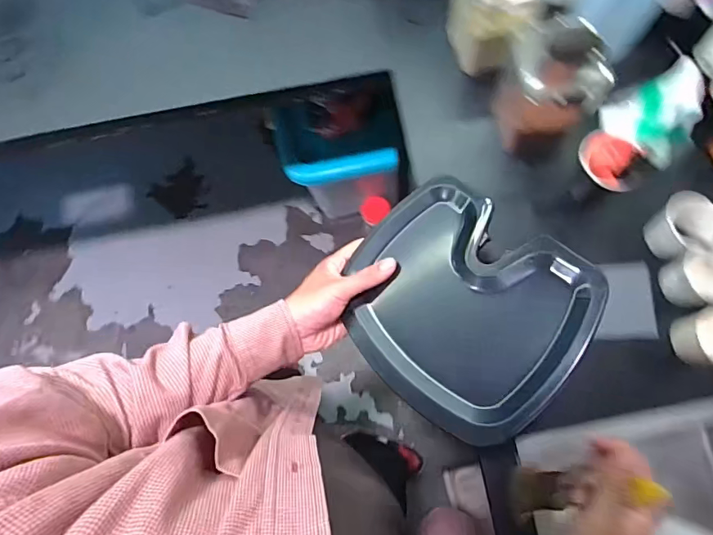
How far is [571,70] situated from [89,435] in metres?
0.67

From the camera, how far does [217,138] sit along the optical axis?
5.700ft

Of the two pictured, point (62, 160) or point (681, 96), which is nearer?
point (681, 96)

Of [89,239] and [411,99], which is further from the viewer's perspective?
[89,239]

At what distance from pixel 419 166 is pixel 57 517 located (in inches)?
24.02

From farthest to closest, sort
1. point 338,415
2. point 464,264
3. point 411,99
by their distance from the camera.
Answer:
point 338,415, point 411,99, point 464,264

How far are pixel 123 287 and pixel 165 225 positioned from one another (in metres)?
0.28

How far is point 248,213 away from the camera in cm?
174.4

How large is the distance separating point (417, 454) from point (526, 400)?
118.3 centimetres

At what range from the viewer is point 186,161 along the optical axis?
5.872 feet

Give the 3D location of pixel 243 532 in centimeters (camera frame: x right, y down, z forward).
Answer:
(-5.6, 13.2, 23.0)

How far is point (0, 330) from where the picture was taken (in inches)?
67.81

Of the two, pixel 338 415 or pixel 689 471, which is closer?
pixel 689 471

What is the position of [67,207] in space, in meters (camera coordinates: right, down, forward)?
(-1.105, -0.231, 1.820)

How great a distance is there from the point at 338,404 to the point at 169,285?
747 millimetres

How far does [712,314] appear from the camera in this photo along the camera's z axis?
53.6cm

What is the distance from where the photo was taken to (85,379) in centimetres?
39.4

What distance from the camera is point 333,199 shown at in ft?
4.90

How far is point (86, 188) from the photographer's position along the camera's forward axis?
1.81 metres

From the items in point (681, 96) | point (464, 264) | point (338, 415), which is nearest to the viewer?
point (464, 264)

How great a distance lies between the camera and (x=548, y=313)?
1.251 ft

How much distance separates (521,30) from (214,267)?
54.18 inches

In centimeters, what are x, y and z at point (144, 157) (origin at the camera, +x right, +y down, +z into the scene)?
(-80.7, -42.1, 179.3)
